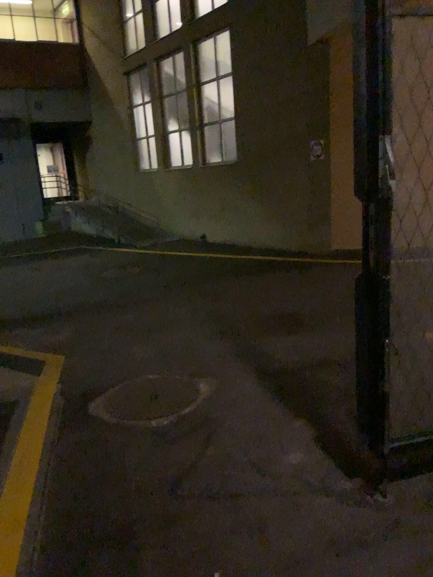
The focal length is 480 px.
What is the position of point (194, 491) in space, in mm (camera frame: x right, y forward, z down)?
(-104, 2324, 1014)

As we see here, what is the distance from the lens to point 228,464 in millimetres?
2529

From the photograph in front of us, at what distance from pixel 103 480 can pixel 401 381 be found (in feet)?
5.10

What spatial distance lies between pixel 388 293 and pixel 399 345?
23cm

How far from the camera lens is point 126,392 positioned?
11.6 ft

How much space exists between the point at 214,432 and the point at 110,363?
1.64 meters

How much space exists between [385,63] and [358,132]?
270mm

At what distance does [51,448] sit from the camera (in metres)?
2.79

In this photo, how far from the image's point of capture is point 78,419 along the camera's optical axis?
3178 millimetres

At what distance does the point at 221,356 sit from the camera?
4156 millimetres

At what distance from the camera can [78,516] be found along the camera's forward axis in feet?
7.25

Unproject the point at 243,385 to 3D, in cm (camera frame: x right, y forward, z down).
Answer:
(21, 352, 76)

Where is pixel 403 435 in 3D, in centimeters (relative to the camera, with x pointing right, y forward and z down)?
(85, 216, 69)

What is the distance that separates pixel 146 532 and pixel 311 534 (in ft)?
2.30

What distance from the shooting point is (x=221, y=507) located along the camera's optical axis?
219 centimetres

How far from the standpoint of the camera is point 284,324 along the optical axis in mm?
4977

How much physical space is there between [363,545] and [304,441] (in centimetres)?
82

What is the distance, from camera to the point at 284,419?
2986mm

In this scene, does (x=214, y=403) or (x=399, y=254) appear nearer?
(x=399, y=254)
